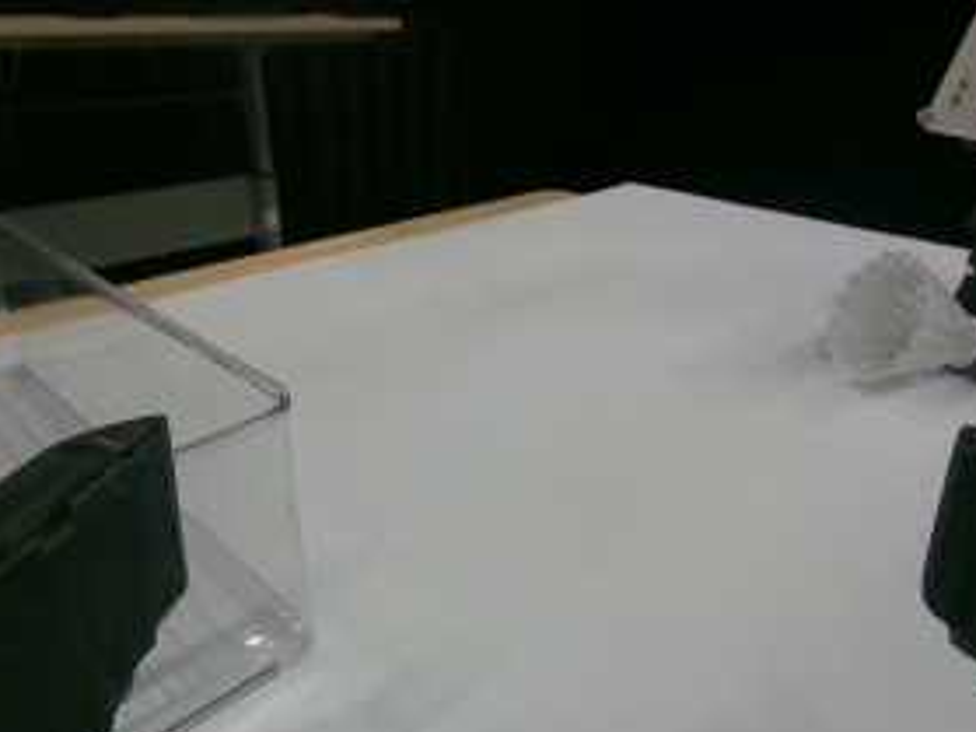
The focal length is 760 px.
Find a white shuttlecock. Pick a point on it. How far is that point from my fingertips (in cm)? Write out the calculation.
Where the fingertips would meet: at (547, 471), depth ≈ 11.4 cm
White shuttlecock: at (900, 330), depth ≈ 36.5 cm
Ahead = object depth − fingertip depth = 36.5 − 11.4 = 25.1 cm
Right of the fingertips ≈ 19.2 cm
Down from the fingertips ≈ -5.1 cm
Distance = √(ahead² + right² + down²) = √(25.1² + 19.2² + (-5.1)²) = 32.0 cm
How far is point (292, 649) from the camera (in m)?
0.21
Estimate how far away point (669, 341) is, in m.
0.41
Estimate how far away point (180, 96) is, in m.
1.83
